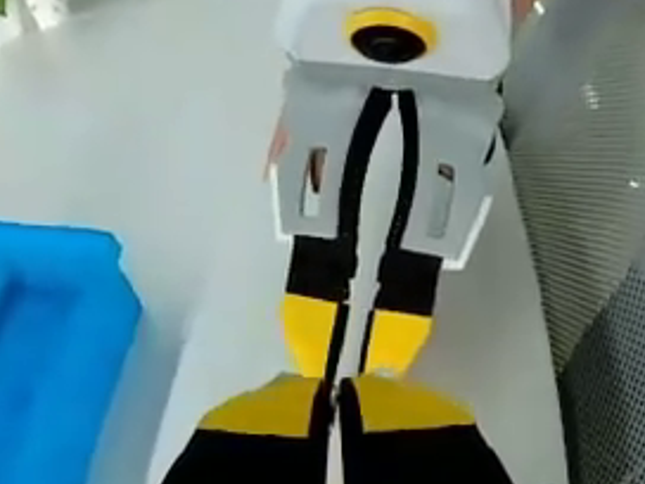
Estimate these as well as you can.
Operator: How far apart, point to point, are pixel (x=337, y=276) and pixel (x=482, y=333) in m? Round it. Leave out the unit.
Robot: 0.10
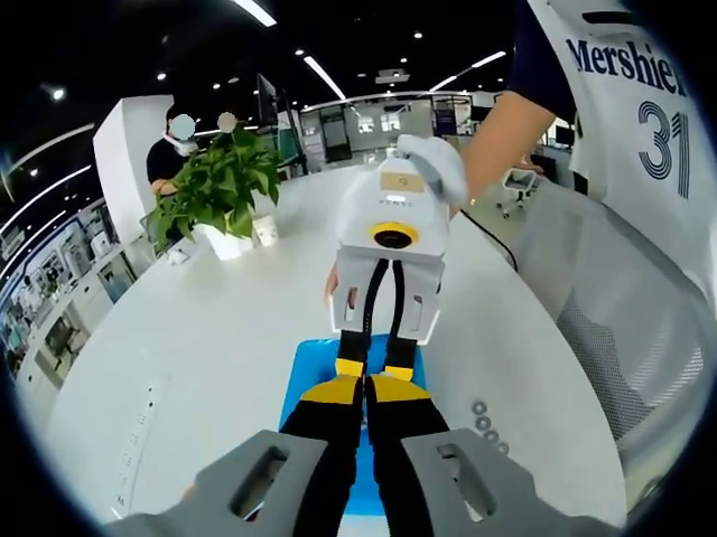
Operator: How far apart, point to point, are pixel (x=401, y=78) and pixel (x=222, y=194) in m? Round it. Leave out the unit.
Robot: 5.66
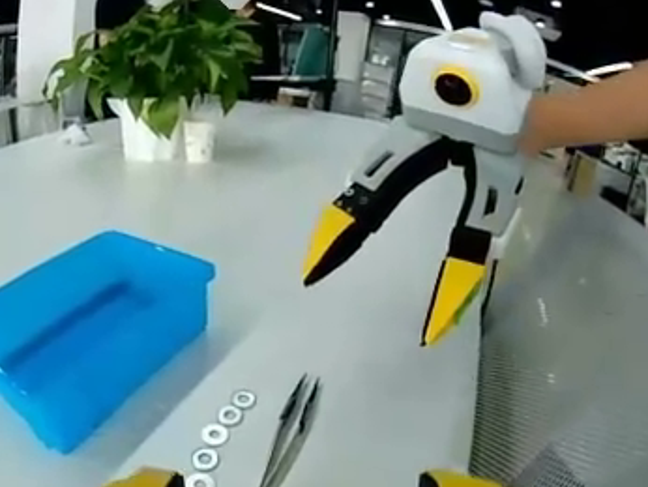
Operator: How far apart, point to point, are pixel (x=351, y=384) and pixel (x=551, y=272) in m? Round it. Leave out the unit.
Robot: 0.22
